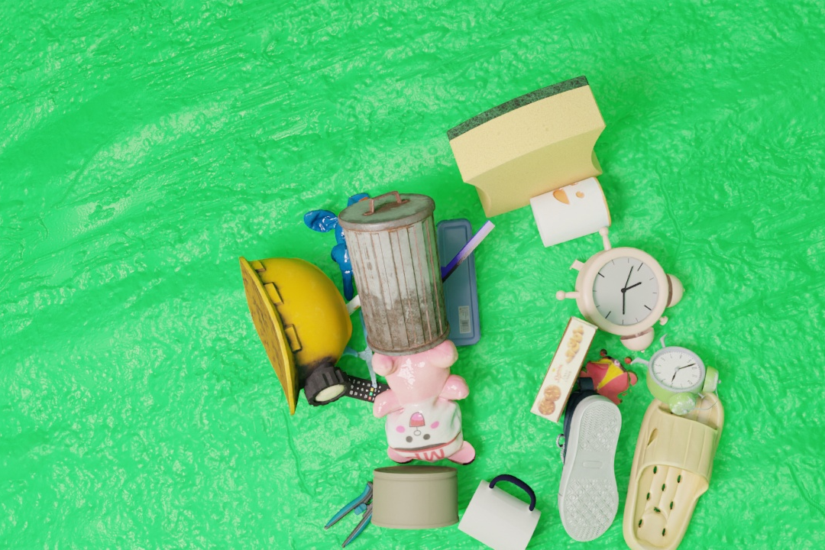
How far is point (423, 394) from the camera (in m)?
0.991
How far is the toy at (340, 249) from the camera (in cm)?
112.8
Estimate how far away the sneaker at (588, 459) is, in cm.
102.1
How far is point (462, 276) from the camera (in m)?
1.054
